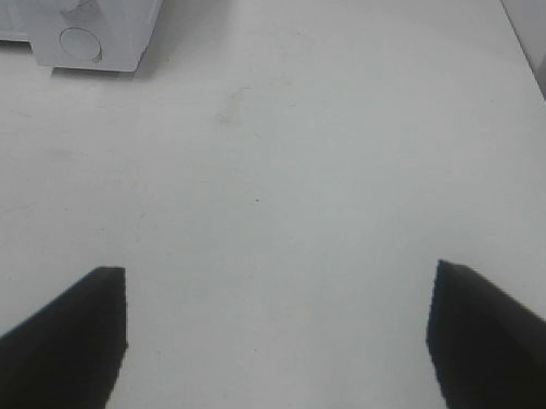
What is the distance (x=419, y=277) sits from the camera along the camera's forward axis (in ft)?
1.331

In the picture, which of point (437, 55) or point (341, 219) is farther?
point (437, 55)

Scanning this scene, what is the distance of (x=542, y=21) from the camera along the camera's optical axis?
1.812 feet

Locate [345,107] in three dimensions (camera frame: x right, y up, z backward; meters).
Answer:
(0.070, 0.093, -0.513)

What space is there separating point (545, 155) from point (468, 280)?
43.8 centimetres

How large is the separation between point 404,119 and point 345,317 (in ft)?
0.700

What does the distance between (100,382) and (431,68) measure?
1.710 feet

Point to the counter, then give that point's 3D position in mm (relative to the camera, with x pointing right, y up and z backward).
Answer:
(290, 140), at (16, 58, -483)

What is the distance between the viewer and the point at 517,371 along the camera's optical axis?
8.7 centimetres

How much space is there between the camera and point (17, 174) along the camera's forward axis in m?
0.449

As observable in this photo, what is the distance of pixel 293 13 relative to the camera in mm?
604

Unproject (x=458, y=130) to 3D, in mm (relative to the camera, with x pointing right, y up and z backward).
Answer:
(173, 69, -501)

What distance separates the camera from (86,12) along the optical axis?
0.457 meters

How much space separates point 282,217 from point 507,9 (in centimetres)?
40.7

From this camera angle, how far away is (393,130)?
49.7cm

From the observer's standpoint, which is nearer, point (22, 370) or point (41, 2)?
point (22, 370)

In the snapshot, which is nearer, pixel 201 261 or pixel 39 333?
pixel 39 333

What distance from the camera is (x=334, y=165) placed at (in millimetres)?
468
